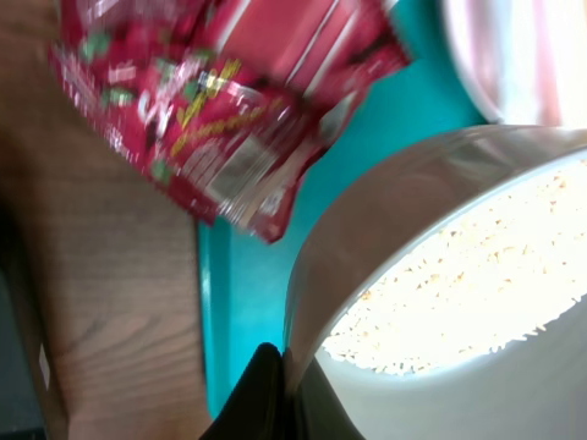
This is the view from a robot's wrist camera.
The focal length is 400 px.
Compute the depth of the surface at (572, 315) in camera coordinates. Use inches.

about 5.5 in

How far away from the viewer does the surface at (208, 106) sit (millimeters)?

about 154 mm

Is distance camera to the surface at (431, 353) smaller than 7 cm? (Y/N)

N

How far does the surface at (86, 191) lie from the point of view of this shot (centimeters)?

about 18.6 cm

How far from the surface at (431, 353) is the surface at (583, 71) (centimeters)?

about 16.7 cm

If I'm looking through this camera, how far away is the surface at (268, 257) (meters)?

about 0.224 m

